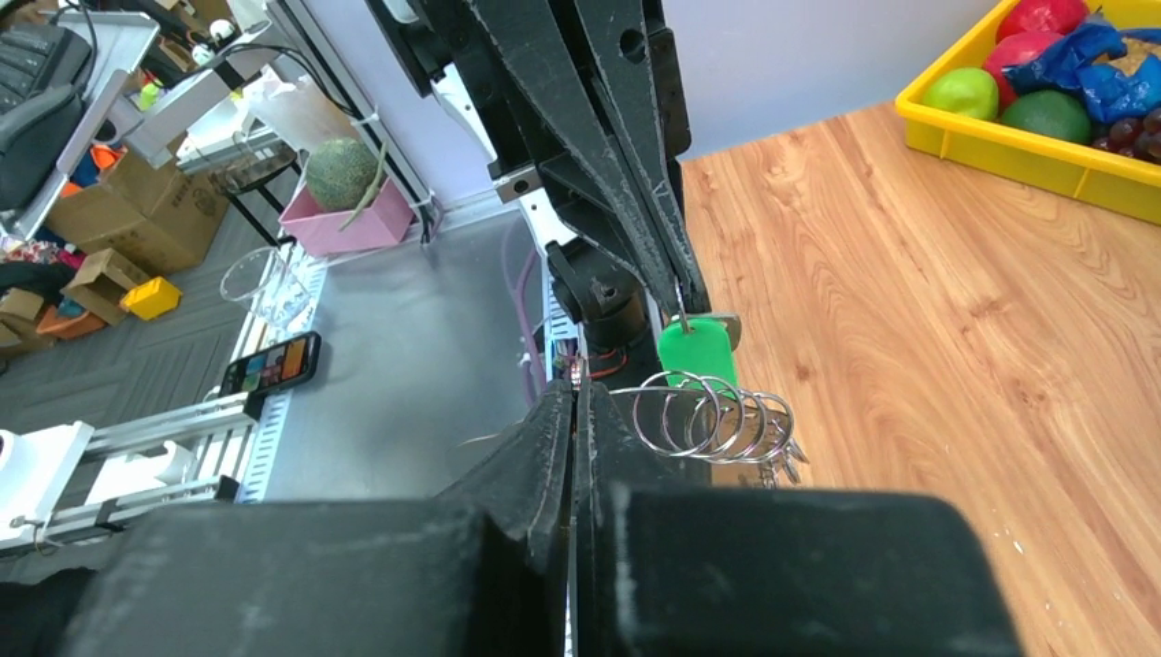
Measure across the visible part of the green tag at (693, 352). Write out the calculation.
True span ≈ 2.0 cm
Endpoints: (659, 352), (731, 352)
Span in the image = 731 - 659 = 72 px
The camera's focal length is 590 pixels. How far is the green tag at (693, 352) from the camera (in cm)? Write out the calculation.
Depth = focal length × true span / span in the image = 590 × 2.0 / 72 = 16.4 cm
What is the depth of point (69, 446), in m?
0.735
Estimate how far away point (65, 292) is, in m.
2.456
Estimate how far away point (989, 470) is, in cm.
44.0
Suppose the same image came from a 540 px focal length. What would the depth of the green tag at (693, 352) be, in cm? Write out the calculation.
Depth = focal length × true span / span in the image = 540 × 2.0 / 72 = 15.0 cm
